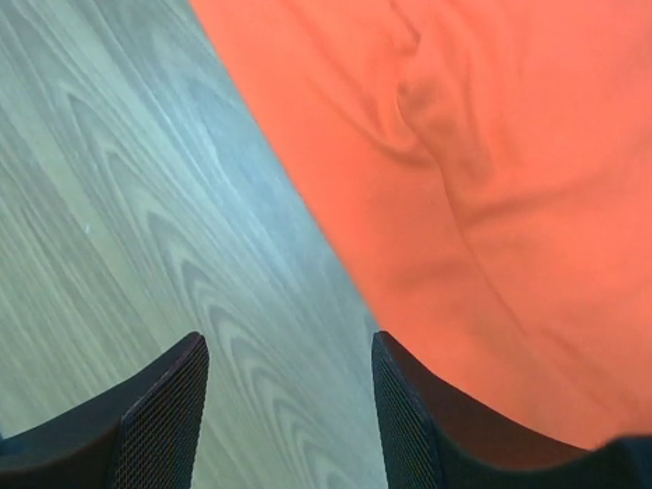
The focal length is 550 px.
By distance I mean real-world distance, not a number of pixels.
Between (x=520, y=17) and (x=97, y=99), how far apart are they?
0.230 metres

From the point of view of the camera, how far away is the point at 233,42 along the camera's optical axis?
0.950 feet

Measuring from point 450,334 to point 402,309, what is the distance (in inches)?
0.99

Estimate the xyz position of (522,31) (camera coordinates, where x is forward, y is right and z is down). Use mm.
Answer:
(244, 85, -91)

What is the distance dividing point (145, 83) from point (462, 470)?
0.297 metres

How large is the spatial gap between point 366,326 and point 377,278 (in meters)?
0.025

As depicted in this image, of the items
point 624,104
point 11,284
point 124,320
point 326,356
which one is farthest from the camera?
point 11,284

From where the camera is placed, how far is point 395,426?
10.9 centimetres

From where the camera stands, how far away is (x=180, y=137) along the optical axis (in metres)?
0.303

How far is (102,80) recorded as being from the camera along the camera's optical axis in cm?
31.8

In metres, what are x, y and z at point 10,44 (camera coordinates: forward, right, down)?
(0.339, -0.196, -0.124)

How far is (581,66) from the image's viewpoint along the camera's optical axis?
237 mm

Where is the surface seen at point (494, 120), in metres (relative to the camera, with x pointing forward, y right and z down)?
(0.242, 0.072, -0.053)

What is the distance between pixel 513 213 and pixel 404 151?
5.5 centimetres

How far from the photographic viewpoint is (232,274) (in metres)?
0.295

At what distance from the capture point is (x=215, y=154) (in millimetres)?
297

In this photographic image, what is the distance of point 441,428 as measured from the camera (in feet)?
0.271

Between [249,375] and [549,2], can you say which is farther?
[249,375]

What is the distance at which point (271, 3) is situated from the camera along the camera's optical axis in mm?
277

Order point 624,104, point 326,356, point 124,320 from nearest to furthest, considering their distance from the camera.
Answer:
point 624,104 < point 326,356 < point 124,320

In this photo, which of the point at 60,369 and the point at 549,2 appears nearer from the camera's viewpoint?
the point at 549,2

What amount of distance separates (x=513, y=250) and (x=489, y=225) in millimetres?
15
